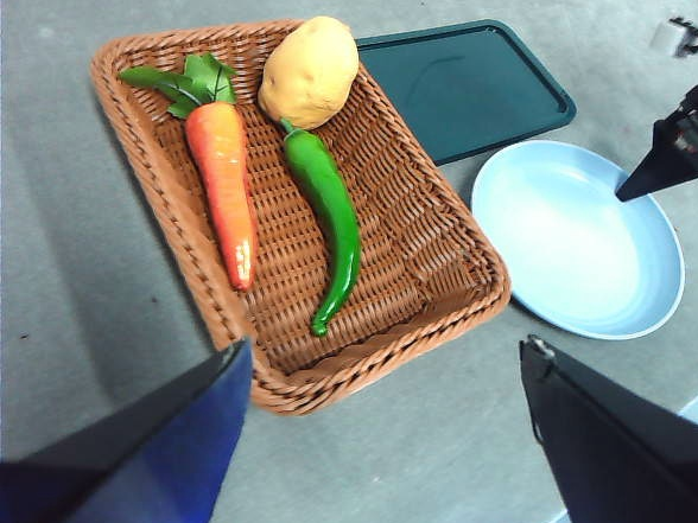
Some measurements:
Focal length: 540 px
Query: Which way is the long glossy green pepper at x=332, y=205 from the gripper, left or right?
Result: Left
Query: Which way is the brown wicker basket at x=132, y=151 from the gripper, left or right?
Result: Left
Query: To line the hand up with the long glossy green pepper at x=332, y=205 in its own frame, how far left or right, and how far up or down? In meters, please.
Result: Left 0.041 m / down 0.037 m
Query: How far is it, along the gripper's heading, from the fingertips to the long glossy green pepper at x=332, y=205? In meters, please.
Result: 0.266 m
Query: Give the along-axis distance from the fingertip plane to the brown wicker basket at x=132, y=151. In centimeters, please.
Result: 22.6 cm
